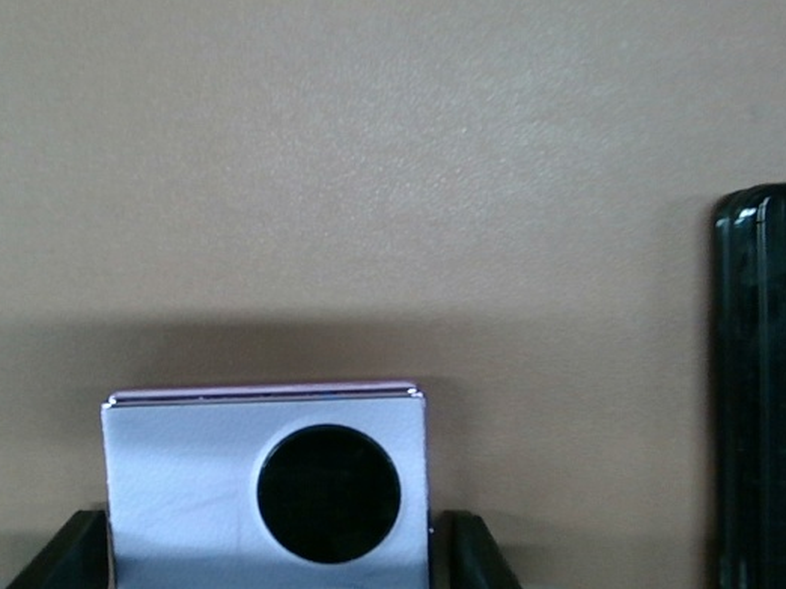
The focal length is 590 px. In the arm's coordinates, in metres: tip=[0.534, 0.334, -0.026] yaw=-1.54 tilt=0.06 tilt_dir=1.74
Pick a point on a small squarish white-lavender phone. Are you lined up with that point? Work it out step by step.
Small squarish white-lavender phone: at (268, 518)
Going straight down, the gripper lands at: (281, 527)
Error right in the image ≈ 0.002 m
Error up in the image ≈ 0.017 m
Image right, in the arm's axes = (cos(yaw), sin(yaw)) = (cos(-1.54), sin(-1.54)) = (0.031, -1.000)
Image up, in the arm's axes = (-sin(yaw), cos(yaw)) = (1.000, 0.031)
Move = error right × image right + error up × image up = 0.002 × (0.031, -1.000) + 0.017 × (1.000, 0.031) = (0.017, -0.001) m
Goal = tip + move = (0.534, 0.334) + (0.017, -0.001) = (0.551, 0.333) m
Distance to move = √(0.017² + (-0.001)²) = 0.017 m
Lined up (within 0.02 m)? 0.017 < 0.02, so yes
